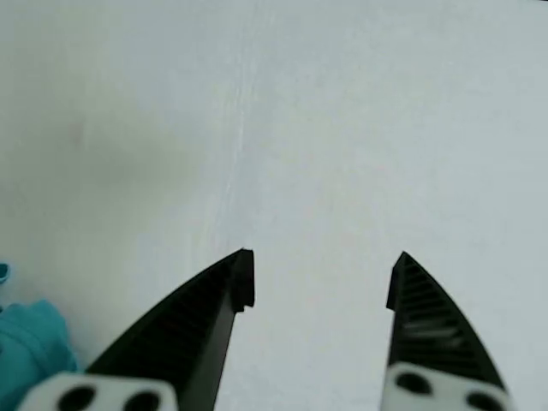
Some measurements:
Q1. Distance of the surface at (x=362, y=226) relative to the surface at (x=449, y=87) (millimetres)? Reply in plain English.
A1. ~125mm

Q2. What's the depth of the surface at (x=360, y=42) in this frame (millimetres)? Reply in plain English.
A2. Around 294mm.

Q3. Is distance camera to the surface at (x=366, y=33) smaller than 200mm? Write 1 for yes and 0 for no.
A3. 0

